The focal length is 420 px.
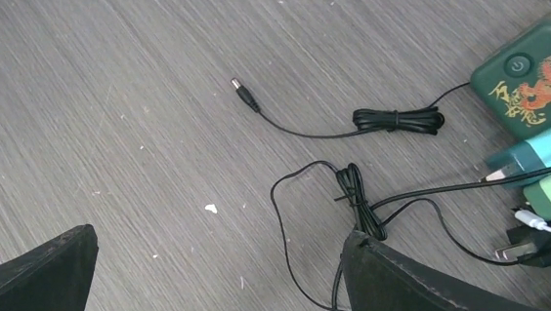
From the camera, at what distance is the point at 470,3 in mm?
356

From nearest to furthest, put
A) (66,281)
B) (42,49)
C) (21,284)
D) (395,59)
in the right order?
(21,284)
(66,281)
(395,59)
(42,49)

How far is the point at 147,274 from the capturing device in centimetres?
33.9

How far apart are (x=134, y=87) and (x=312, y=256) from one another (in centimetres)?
21.3

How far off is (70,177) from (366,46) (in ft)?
0.91

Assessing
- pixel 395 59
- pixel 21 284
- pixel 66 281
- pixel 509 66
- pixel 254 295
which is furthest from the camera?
pixel 395 59

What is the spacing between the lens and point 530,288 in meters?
0.31

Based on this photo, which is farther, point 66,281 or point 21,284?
point 66,281

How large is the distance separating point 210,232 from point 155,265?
0.06 m

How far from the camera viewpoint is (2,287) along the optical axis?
8.2 cm

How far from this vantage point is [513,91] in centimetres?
28.5

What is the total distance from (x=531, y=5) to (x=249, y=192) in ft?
0.84

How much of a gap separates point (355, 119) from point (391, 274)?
0.24 metres

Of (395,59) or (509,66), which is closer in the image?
(509,66)

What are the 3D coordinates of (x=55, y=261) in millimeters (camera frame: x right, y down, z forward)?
(-60, 29, 107)

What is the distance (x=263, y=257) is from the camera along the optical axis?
0.33m

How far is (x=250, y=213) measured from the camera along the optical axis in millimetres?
341

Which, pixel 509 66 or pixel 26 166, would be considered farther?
pixel 26 166

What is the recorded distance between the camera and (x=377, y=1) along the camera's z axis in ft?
1.19

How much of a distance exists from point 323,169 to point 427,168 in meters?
0.08

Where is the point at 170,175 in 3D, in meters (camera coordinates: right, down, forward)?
(-0.090, 0.018, 0.353)

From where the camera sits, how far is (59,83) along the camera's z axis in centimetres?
37.9

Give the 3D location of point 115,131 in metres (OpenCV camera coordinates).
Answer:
(-0.142, -0.022, 0.365)
